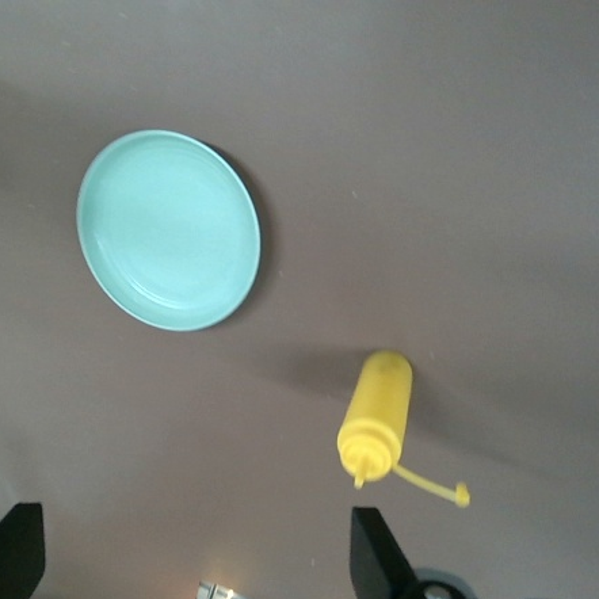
How far is it, along the gripper's heading, from the fingertips to the yellow squeeze bottle at [376, 420]? In inches, please. Answer in a sentence. Depth-wise, along the approach, the yellow squeeze bottle at [376, 420] lies in front of the fingers by 7.9 inches.
How far is it, along the gripper's heading, from the fingertips to the plate at [168, 229]? In inches, please. Answer in a sentence. Depth-wise, along the approach, the plate at [168, 229] lies in front of the fingers by 15.1 inches.
If I wanted my jaws lined up with the yellow squeeze bottle at [376, 420], how far would I slide sideways? In inches, please. Answer in a sentence. To line the gripper up with the yellow squeeze bottle at [376, 420], it needs to move 4.3 inches right.
Alignment to the plate at [168, 229], two components please: lateral and vertical. In inches, please. Answer in a sentence. Depth aside, aligning with the plate at [168, 229] needs a move of 2.1 inches left and 4.5 inches up.
